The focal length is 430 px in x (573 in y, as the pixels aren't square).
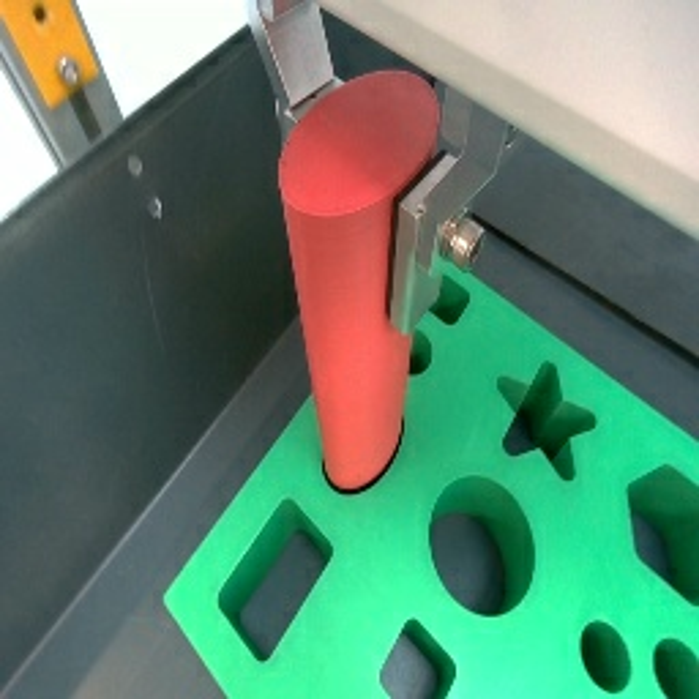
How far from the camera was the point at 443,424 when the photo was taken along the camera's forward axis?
24.4 cm

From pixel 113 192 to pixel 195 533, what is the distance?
0.526ft

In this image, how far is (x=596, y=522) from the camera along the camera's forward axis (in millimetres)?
219

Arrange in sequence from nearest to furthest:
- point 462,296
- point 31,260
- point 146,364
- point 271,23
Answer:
point 271,23
point 31,260
point 146,364
point 462,296

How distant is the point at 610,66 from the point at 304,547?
9.68 inches

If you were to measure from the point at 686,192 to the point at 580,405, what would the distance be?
0.207m

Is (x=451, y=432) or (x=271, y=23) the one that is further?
(x=451, y=432)

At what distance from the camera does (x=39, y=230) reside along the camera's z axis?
194 mm

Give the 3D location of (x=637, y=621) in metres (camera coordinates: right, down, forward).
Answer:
(0.140, 0.097, 0.200)

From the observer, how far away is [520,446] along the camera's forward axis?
28.8 centimetres

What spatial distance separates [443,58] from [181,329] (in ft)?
0.729

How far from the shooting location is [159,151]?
0.226 meters

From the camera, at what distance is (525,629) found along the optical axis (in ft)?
0.654

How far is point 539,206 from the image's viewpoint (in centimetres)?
34.6

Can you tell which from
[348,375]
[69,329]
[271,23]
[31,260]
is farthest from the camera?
[69,329]

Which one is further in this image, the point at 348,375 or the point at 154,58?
the point at 154,58

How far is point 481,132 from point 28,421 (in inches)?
9.09

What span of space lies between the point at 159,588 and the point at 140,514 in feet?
0.129

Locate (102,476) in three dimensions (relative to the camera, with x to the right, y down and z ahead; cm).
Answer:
(-14.2, 5.7, 25.0)

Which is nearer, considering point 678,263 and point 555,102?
point 555,102

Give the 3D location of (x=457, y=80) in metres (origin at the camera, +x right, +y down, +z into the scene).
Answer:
(0.022, -0.039, 0.082)

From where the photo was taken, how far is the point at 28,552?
0.229 meters

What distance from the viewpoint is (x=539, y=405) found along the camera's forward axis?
0.280 meters
